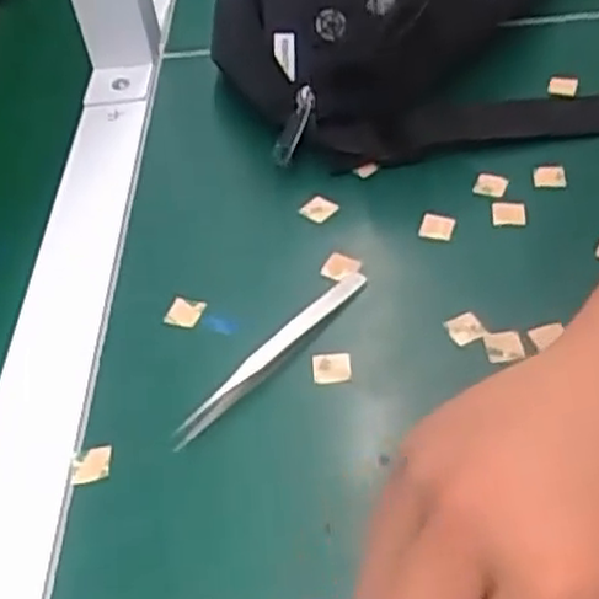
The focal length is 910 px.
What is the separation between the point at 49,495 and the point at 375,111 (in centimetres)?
32.8

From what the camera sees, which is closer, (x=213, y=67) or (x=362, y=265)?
(x=362, y=265)

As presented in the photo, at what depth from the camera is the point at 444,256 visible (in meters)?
0.43

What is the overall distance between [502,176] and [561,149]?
0.04m

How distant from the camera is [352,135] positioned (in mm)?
490

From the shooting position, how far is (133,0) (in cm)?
60.3

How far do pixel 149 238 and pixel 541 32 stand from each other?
0.933 ft

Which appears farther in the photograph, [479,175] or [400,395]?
[479,175]

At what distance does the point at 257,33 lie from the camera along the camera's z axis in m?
0.51

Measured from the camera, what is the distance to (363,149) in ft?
1.57

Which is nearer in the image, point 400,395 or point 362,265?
point 400,395

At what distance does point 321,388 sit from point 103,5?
366 mm

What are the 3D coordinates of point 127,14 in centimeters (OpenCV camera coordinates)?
(-11.7, -19.5, 61.7)

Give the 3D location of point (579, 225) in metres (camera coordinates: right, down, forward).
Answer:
(0.135, -0.036, 0.429)

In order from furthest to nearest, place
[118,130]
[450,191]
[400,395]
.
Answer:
[118,130], [450,191], [400,395]

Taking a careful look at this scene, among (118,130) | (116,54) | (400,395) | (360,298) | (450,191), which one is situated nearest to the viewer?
(400,395)

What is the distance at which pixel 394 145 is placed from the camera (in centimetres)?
47.7

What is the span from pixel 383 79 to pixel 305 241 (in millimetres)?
98

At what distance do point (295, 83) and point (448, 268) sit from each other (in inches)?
5.34

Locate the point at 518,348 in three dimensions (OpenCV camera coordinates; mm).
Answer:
(92, 20, 377)

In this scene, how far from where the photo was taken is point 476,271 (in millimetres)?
422

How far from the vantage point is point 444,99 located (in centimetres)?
49.1

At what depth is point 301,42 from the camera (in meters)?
0.48
